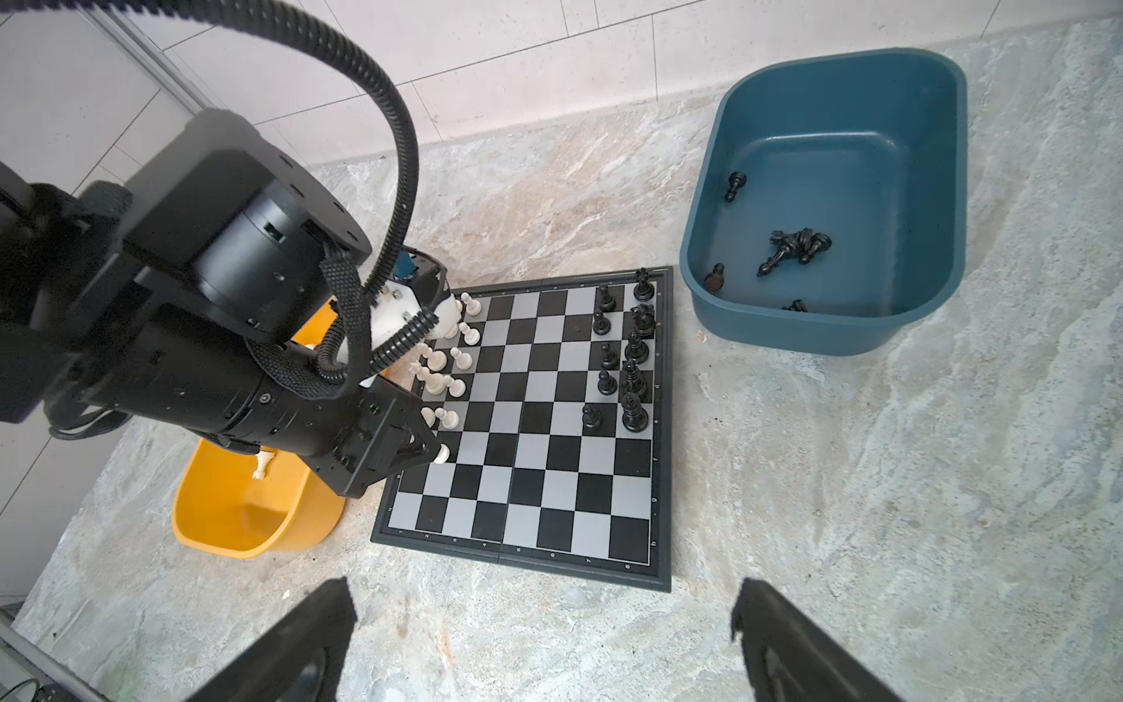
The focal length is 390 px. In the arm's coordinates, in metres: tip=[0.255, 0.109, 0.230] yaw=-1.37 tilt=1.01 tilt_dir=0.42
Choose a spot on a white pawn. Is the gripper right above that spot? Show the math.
White pawn: pixel (446, 415)
Spot straight below the gripper: (641, 609)
Offset right in the image ≈ -0.149 m
Offset up in the image ≈ 0.144 m
Image right, in the arm's axes = (cos(yaw), sin(yaw)) = (cos(-1.37), sin(-1.37)) = (0.199, -0.980)
Image up, in the arm's axes = (-sin(yaw), cos(yaw)) = (0.980, 0.199)
Move = offset right · image right + offset up · image up = -0.149 · (0.199, -0.980) + 0.144 · (0.980, 0.199) = (0.111, 0.175) m
Target = tip + move = (0.255, 0.109) + (0.111, 0.175) = (0.366, 0.284) m
Length of the move = √(0.111² + 0.175²) = 0.207 m
Lined up (within 0.02 m)? 0.207 ≥ 0.02, so no
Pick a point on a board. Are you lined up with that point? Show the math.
Board: pixel (547, 493)
Spot straight below the gripper: (641, 609)
Offset right in the image ≈ -0.060 m
Offset up in the image ≈ 0.076 m
Image right, in the arm's axes = (cos(yaw), sin(yaw)) = (cos(-1.37), sin(-1.37)) = (0.199, -0.980)
Image up, in the arm's axes = (-sin(yaw), cos(yaw)) = (0.980, 0.199)
Move = offset right · image right + offset up · image up = -0.060 · (0.199, -0.980) + 0.076 · (0.980, 0.199) = (0.063, 0.074) m
Target = tip + move = (0.255, 0.109) + (0.063, 0.074) = (0.318, 0.183) m
Length of the move = √(0.063² + 0.074²) = 0.097 m
Lined up (within 0.02 m)? 0.097 ≥ 0.02, so no
